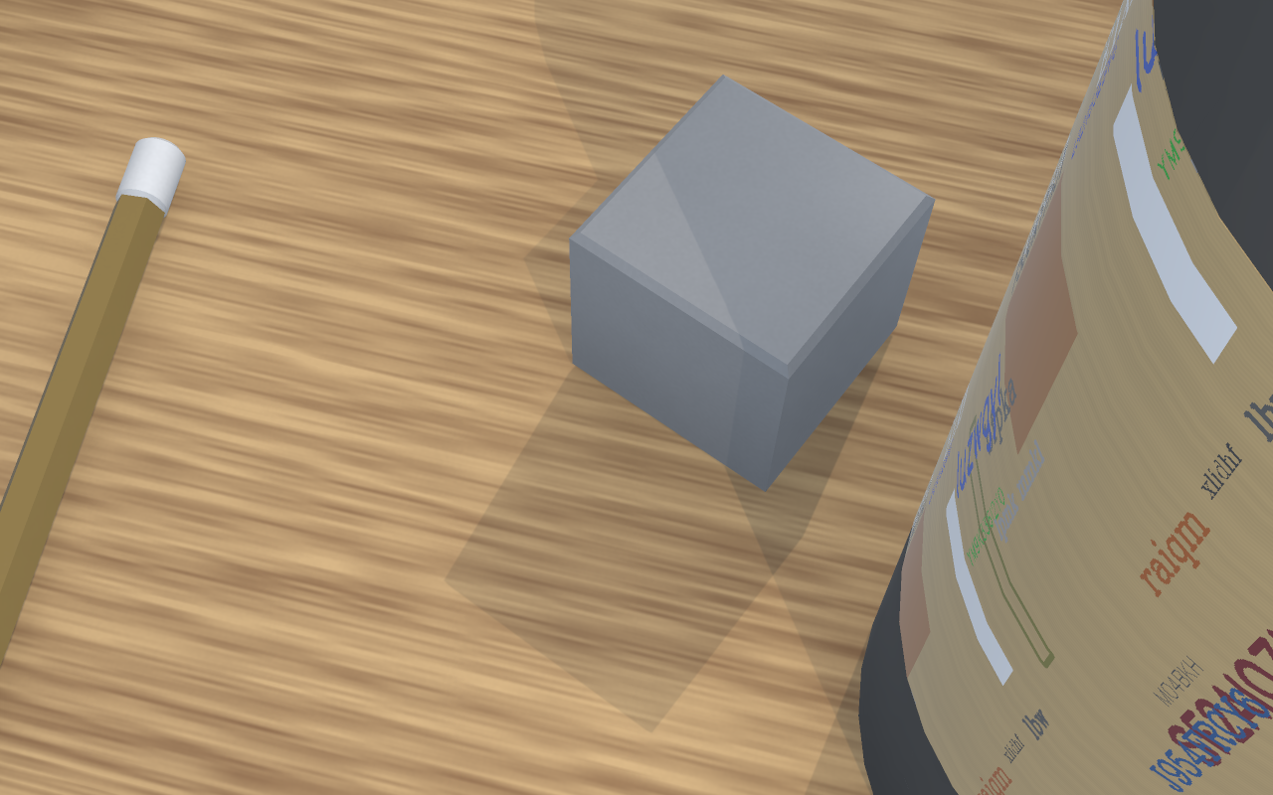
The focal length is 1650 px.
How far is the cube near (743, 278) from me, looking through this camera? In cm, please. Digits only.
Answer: 24.6
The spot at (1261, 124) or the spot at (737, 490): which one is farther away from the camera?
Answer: spot at (737, 490)
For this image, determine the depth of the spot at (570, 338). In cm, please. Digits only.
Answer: 28.7
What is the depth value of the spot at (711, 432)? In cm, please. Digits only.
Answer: 26.8
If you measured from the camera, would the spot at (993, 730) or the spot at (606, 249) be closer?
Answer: spot at (993, 730)
